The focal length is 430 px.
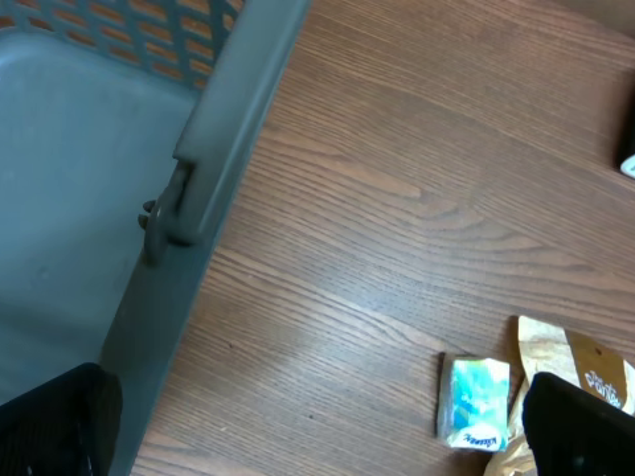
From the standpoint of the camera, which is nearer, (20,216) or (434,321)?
(20,216)

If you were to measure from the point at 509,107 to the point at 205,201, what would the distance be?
0.38m

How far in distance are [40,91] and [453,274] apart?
1.267 feet

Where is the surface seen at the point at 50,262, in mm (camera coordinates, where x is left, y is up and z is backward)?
(207, -19, -332)

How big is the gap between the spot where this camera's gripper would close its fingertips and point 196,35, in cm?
26.2

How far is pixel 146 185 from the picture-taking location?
1.144 ft

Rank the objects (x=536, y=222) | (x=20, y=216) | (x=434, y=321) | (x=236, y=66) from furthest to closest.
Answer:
(x=536, y=222) → (x=434, y=321) → (x=20, y=216) → (x=236, y=66)

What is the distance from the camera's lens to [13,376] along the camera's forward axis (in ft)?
1.04

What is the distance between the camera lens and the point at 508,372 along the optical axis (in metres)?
0.36

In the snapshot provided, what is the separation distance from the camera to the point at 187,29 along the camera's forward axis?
0.28m

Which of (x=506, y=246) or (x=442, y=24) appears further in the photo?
(x=442, y=24)

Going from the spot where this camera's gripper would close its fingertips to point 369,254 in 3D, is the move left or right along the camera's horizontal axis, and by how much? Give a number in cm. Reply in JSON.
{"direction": "right", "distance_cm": 4.8}

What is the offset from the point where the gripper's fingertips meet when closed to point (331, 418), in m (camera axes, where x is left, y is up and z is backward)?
(-0.013, -0.121, -0.272)

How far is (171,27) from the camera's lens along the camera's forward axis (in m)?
0.28

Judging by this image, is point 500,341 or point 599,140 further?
point 599,140

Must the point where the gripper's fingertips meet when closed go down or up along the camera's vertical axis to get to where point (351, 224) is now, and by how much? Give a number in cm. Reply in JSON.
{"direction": "up", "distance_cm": 4.7}

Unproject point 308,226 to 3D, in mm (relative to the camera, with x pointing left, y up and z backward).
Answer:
(8, 10, -388)

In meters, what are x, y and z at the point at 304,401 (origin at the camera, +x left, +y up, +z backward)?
(0.011, -0.140, -0.367)

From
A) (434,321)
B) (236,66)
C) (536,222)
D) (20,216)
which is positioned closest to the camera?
(236,66)

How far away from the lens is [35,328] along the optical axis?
0.32 metres

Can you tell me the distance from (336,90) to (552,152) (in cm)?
22.4

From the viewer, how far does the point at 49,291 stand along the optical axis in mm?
329

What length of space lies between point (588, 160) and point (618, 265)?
0.354 ft

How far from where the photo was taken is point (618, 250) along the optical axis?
16.54 inches

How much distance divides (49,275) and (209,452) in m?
0.19

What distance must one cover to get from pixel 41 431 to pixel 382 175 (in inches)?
14.15

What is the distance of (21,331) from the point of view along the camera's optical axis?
32.2cm
